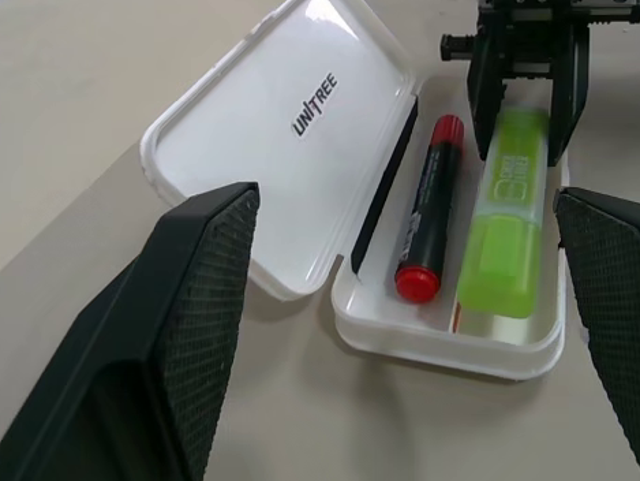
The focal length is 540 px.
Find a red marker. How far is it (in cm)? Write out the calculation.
Location: (426, 207)
Edges: (415, 204), (449, 213)
Span in pixels = √((449 - 415)² + (213 - 204)²) = 35 px
Real span ≈ 1.6 cm
Distance from the camera = focal length · real span / span in pixels = 540 · 1.6 / 35 = 24.7 cm
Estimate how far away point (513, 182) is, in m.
0.23
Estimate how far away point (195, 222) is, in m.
0.08
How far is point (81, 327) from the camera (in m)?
0.06
